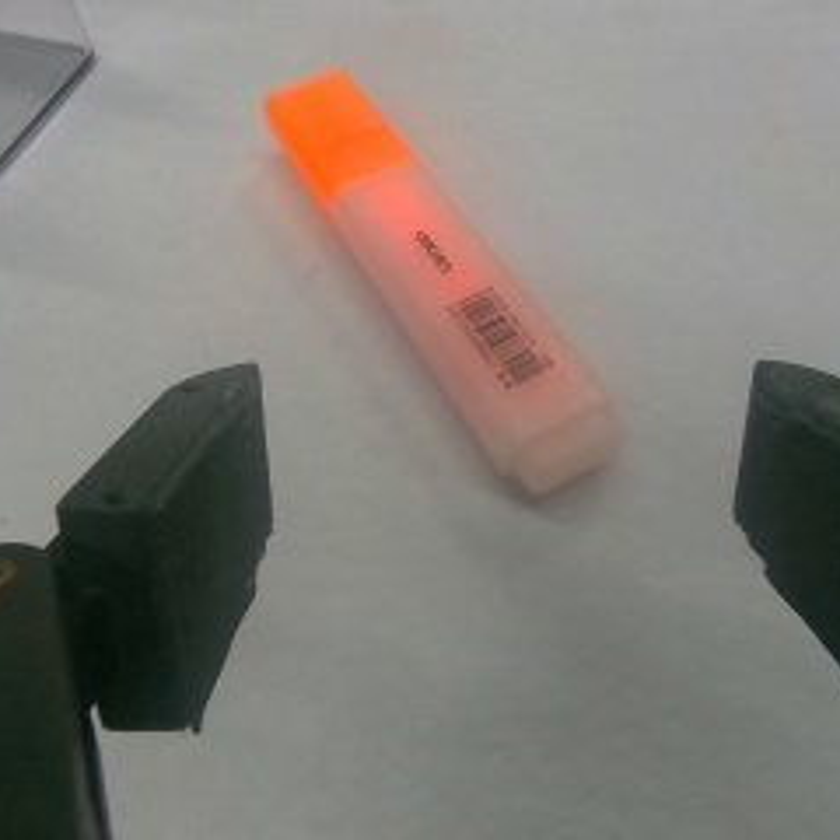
Before I do anything, I need to know how wide the highlighter is. No need to be exact.
Answer:
1 in
